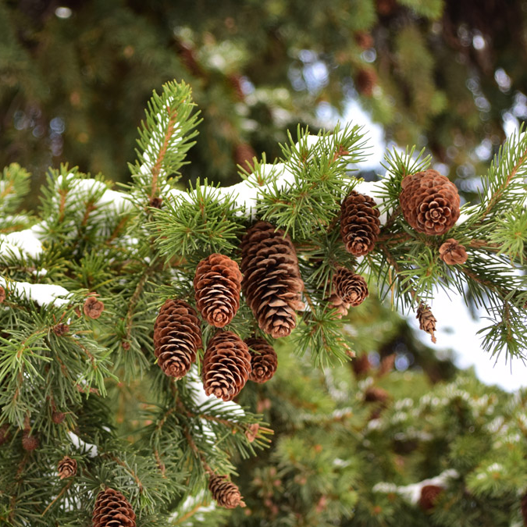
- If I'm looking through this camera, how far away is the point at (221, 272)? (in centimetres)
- 53.1 centimetres
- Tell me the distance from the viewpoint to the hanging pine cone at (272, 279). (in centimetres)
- 54.1 centimetres
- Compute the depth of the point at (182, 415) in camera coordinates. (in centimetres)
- 63.8 centimetres
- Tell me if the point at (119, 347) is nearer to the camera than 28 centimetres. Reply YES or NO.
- NO
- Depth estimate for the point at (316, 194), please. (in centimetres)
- 54.1 centimetres
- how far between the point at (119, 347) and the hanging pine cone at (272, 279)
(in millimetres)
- 129 millimetres
